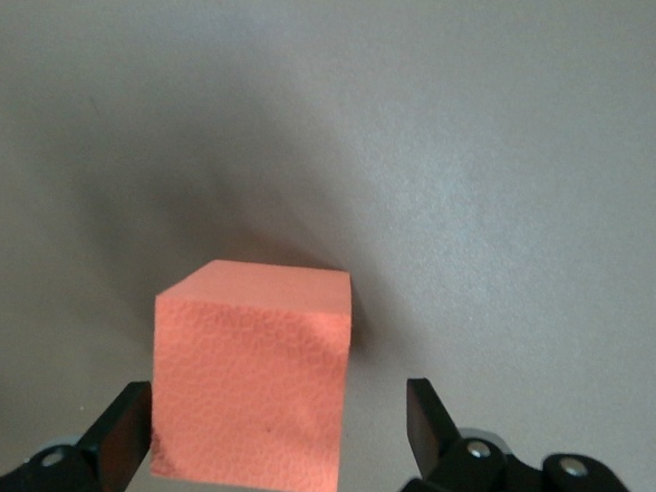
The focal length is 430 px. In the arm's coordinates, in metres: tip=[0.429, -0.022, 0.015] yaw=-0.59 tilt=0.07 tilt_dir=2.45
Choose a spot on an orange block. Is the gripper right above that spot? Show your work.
Orange block: pixel (251, 354)
Going straight down, the gripper lands at: (280, 385)
Error right in the picture ≈ -0.004 m
Error up in the picture ≈ 0.029 m
Picture right, in the arm's axes = (cos(yaw), sin(yaw)) = (cos(-0.59), sin(-0.59)) = (0.831, -0.556)
Picture up, in the arm's axes = (-sin(yaw), cos(yaw)) = (0.556, 0.831)
Move = error right × picture right + error up × picture up = -0.004 × (0.831, -0.556) + 0.029 × (0.556, 0.831) = (0.013, 0.026) m
Target = tip + move = (0.429, -0.022) + (0.013, 0.026) = (0.442, 0.004) m
Distance to move = √(0.013² + 0.026²) = 0.029 m
Lined up (within 0.02 m)? 0.029 ≥ 0.02, so no
